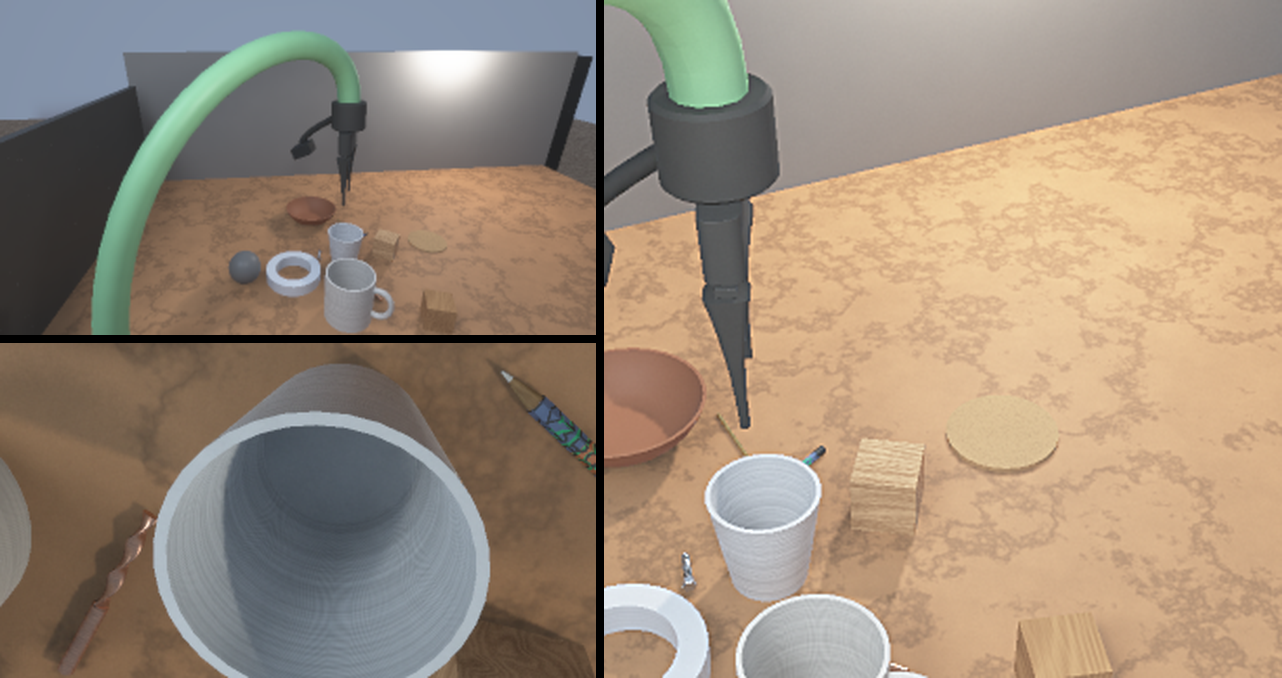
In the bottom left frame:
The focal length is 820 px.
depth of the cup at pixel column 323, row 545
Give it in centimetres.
25.5 centimetres
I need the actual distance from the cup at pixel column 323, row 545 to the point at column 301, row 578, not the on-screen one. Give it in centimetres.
1.9 centimetres
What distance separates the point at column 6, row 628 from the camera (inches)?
12.0 inches
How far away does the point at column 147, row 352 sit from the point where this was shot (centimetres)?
25.3 centimetres
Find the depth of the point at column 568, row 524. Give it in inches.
10.3 inches
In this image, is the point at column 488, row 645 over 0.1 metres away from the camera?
yes
